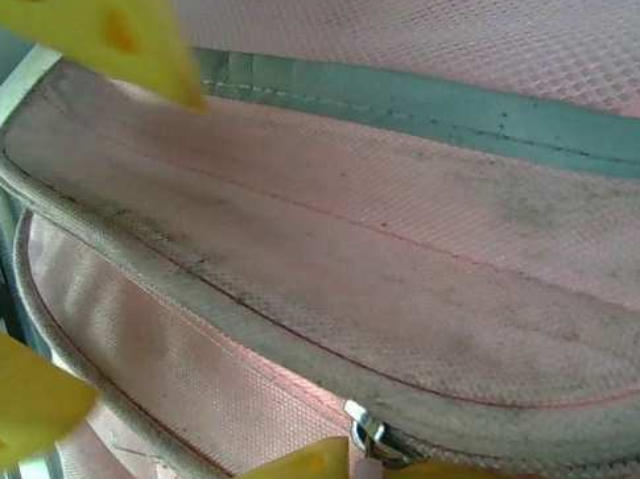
The estimated depth of the metal slider near x=371, y=436 from the camera is 7.6 cm.
The spot at pixel x=132, y=45 is at a depth of 7.7 cm.
From the lens, the spot at pixel x=408, y=465 is about 7.6 cm away.
The spot at pixel x=549, y=405 sits 6.5 cm from the camera.
Judging by eye, the spot at pixel x=197, y=417 is 11.7 cm from the camera.
